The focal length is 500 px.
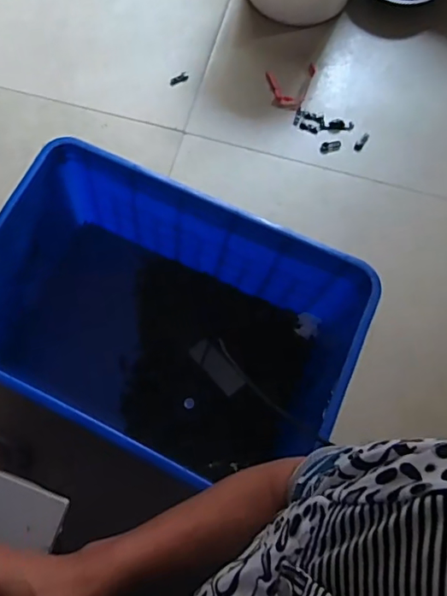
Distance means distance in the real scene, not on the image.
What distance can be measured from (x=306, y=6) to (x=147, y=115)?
513mm

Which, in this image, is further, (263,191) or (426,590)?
(263,191)

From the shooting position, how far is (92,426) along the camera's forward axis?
2.286 ft

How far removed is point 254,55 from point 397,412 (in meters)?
0.968

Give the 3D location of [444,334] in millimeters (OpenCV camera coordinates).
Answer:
(465, 75, 1140)

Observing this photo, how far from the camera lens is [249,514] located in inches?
16.49

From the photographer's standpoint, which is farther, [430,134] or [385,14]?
[385,14]

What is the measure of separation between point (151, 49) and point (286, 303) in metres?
0.826

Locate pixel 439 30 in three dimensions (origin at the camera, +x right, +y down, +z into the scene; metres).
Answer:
(0.602, -0.761, 1.460)

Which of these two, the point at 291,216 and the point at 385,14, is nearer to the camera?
the point at 291,216

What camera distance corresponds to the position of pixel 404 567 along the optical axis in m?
0.223

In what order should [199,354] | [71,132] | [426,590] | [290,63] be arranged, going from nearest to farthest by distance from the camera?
[426,590]
[199,354]
[71,132]
[290,63]

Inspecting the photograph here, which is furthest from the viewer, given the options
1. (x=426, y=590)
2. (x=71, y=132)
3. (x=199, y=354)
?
(x=71, y=132)

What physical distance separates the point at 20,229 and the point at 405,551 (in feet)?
2.613

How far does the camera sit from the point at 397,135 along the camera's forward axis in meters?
1.300

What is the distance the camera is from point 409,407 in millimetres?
1111

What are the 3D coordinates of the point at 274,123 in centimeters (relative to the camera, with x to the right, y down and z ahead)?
(12.5, -44.9, 127.8)

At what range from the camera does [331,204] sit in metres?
1.226

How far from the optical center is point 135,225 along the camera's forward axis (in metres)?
0.996

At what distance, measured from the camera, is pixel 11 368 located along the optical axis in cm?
89.3

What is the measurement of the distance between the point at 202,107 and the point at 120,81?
0.236 m

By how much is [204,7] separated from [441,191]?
32.57 inches

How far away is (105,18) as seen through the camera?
1350 mm
